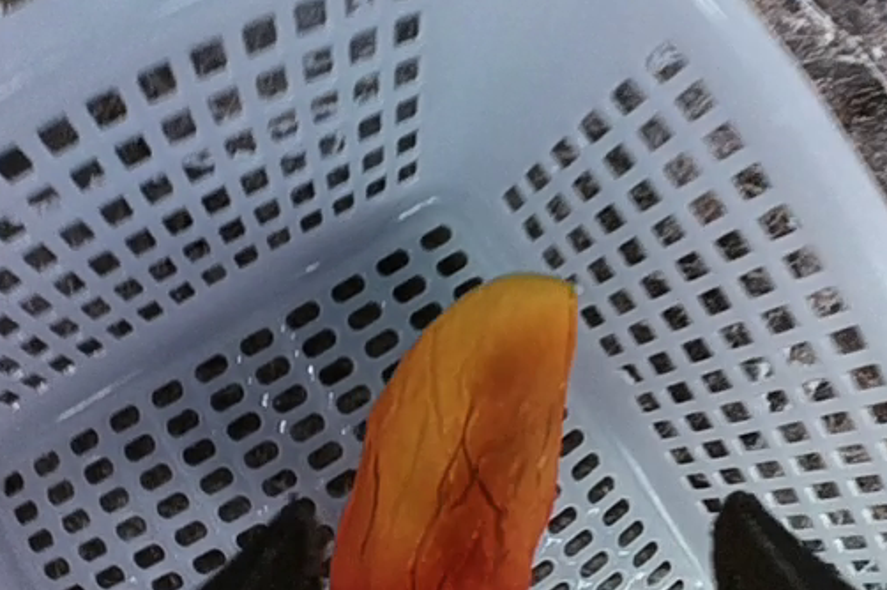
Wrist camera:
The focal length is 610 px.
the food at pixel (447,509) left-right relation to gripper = left
